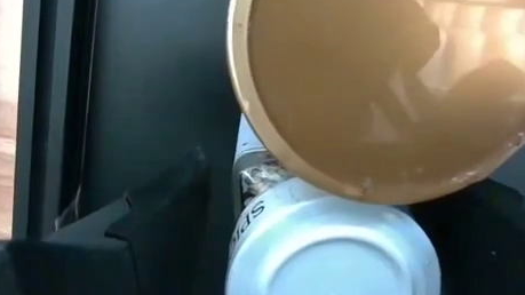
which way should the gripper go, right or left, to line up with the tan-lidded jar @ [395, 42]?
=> Right.
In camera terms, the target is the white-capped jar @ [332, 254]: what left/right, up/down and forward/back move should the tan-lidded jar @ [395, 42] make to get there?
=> Left 0.4 in, down 1.6 in and forward 0.3 in.
